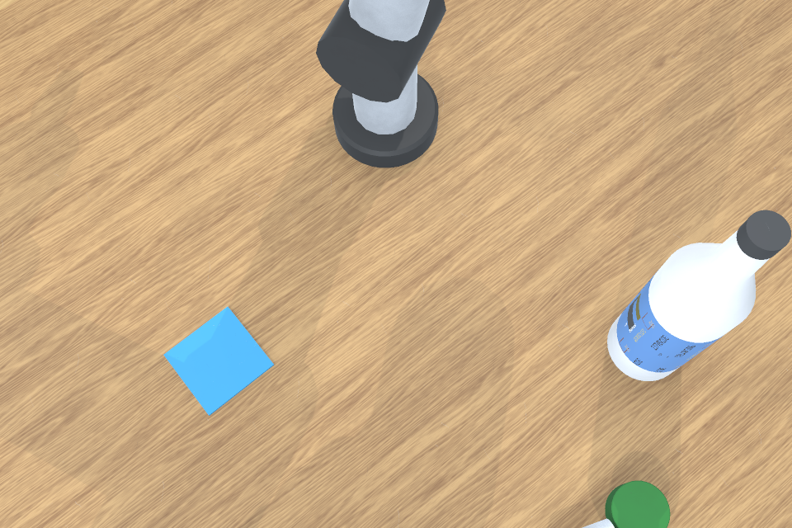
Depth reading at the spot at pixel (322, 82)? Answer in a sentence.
Along the camera's viewing axis, the spot at pixel (322, 82) is 936 mm out.
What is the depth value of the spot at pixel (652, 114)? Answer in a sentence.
The distance between the lens and the spot at pixel (652, 114) is 915 mm.
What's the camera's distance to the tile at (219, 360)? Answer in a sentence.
The distance from the camera to the tile at (219, 360) is 816 mm.
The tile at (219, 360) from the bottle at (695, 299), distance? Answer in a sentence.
Taking depth into account, the tile at (219, 360) and the bottle at (695, 299) are 465 mm apart.
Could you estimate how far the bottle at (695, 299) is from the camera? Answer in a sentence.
From the lens, the bottle at (695, 299) is about 617 mm away.
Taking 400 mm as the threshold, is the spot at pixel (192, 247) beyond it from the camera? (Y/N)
Y.
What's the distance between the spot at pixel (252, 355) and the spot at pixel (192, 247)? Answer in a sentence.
The vector from the spot at pixel (252, 355) to the spot at pixel (192, 247) has a length of 141 mm.
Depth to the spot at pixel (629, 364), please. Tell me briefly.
The spot at pixel (629, 364) sits 780 mm from the camera.
